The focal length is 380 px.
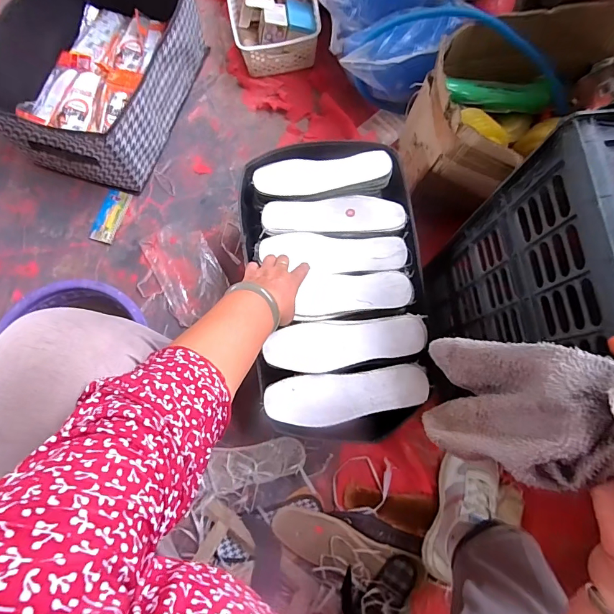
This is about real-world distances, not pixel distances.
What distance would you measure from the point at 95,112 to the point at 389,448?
0.918 metres

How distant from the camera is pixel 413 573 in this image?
2.206 feet

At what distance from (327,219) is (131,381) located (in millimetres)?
444

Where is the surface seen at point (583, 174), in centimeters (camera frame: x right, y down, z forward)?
(24.0, -11.6, 34.3)

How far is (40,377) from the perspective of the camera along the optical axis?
0.931 ft

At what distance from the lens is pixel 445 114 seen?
23.56 inches

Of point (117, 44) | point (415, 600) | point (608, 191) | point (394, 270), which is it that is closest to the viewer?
point (608, 191)

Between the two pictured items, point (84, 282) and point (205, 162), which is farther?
point (205, 162)

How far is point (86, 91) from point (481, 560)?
111.1cm

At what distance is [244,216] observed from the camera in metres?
0.637

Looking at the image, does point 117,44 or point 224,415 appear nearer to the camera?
point 224,415

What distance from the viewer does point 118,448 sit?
233 mm

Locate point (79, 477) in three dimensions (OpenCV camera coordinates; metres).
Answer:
(-0.123, 0.092, 0.204)

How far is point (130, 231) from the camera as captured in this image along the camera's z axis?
81.4 cm

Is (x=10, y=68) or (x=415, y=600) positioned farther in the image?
(x=10, y=68)

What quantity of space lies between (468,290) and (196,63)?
78.7 cm

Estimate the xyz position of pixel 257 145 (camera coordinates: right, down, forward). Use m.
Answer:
(-0.115, -0.368, 0.863)

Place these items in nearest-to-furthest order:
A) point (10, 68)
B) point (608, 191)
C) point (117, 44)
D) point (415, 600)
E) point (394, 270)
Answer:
point (608, 191) < point (394, 270) < point (415, 600) < point (10, 68) < point (117, 44)

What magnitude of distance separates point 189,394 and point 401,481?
0.534m

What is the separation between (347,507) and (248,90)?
0.924 m

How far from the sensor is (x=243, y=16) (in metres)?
0.887

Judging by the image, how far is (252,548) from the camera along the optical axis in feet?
2.240

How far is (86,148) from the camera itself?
2.324 feet
